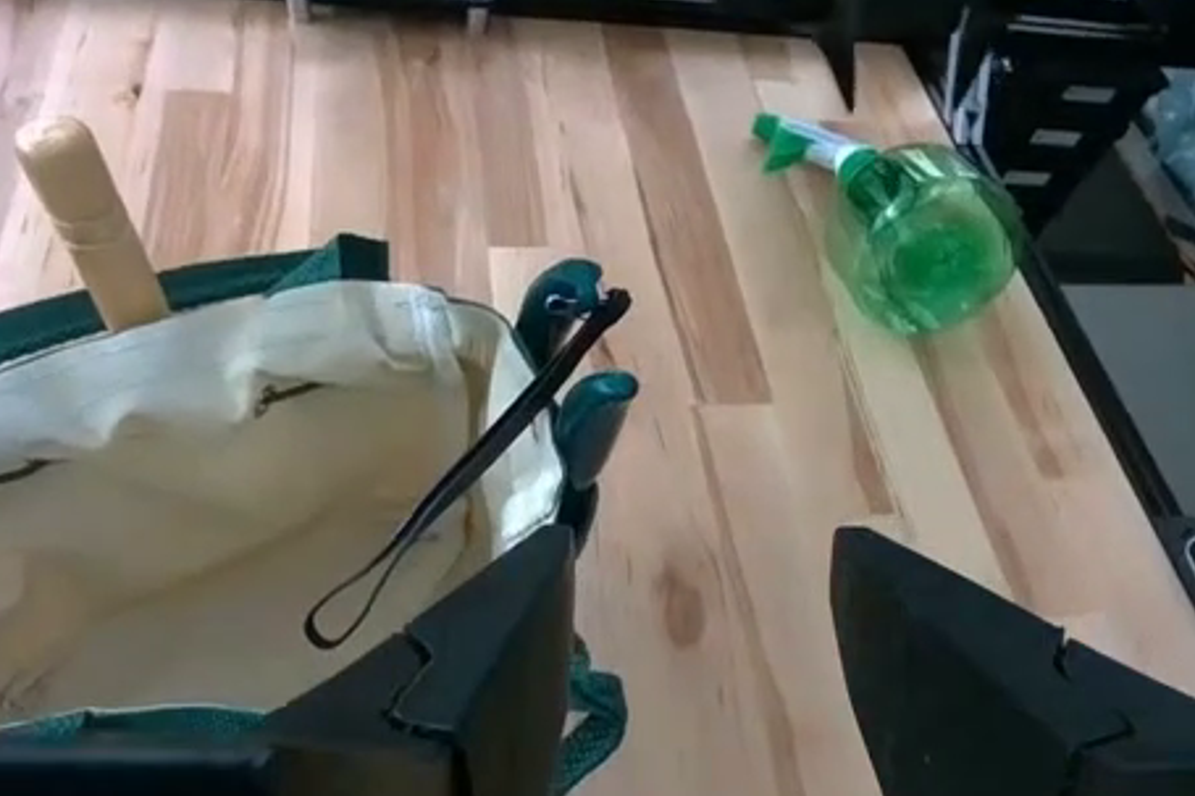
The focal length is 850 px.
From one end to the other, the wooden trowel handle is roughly 5.6 cm.
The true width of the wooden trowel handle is 1.7 cm.
